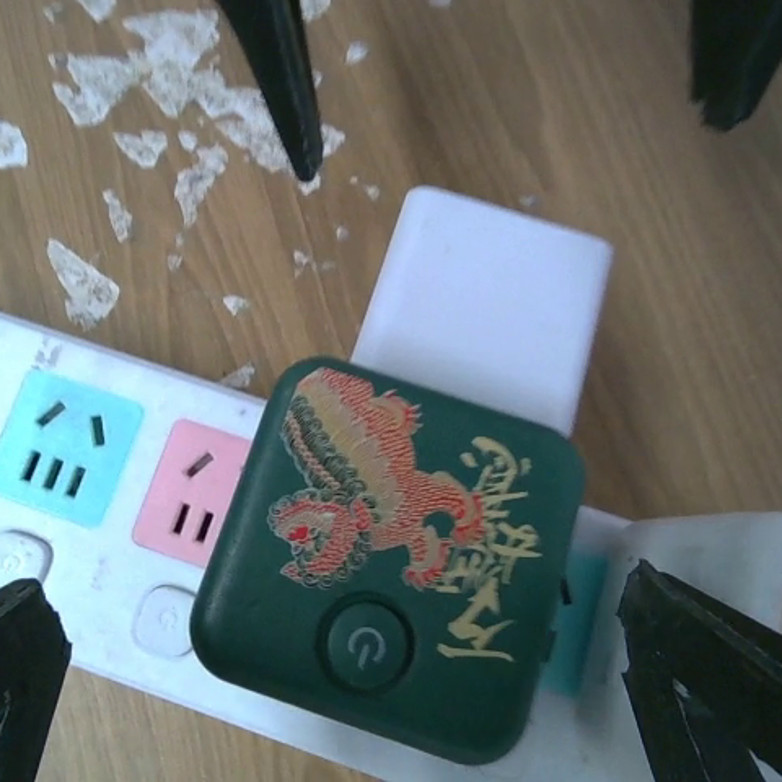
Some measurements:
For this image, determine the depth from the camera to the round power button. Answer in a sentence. The round power button is at a depth of 9.8cm.
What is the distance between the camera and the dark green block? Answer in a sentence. By my estimate, the dark green block is 10.3cm from the camera.
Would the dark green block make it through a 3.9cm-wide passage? No.
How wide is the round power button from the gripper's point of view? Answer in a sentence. The round power button is approximately 1.3cm in width.
